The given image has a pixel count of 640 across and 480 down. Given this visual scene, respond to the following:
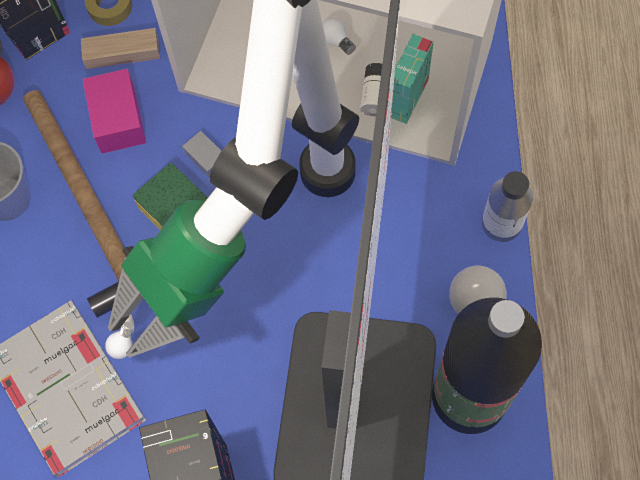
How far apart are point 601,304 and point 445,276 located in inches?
38.70

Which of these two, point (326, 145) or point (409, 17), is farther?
point (326, 145)

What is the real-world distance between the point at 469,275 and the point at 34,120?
1.947ft

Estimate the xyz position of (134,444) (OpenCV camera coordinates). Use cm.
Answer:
(-21.5, 23.7, 120.1)

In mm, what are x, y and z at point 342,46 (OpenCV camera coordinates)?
(29, -253, 1357)

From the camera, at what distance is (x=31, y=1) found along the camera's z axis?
1.312 m

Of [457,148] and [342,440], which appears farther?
[457,148]

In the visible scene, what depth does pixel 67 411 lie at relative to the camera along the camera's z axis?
119.7 cm

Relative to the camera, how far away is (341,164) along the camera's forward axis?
1276 mm

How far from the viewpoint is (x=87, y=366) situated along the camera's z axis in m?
1.216

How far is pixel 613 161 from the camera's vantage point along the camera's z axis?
226.7 centimetres

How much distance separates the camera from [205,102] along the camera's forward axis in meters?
1.366

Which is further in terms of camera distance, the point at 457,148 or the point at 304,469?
the point at 457,148

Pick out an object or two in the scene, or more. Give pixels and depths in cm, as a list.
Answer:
- bulb [120,341]: 103.8 cm
- box [411,77]: 125.5 cm

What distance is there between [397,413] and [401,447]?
39 mm

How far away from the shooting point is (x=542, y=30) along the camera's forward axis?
2.395 metres

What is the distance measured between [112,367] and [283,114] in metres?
0.464

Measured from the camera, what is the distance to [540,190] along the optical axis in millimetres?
2246
